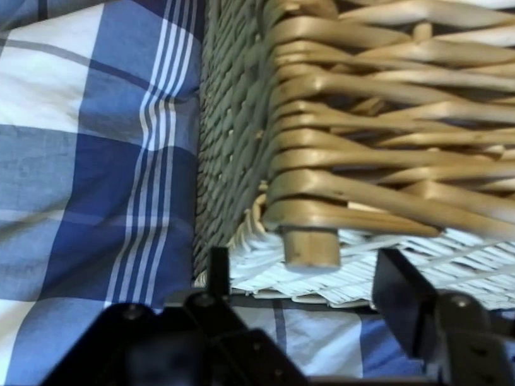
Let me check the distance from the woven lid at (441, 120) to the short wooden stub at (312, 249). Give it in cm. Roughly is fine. About 6 centimetres.
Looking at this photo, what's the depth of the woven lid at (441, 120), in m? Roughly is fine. About 0.16 metres.
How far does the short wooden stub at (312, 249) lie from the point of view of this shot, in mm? About 147 millimetres.
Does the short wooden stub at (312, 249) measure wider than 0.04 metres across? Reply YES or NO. NO.
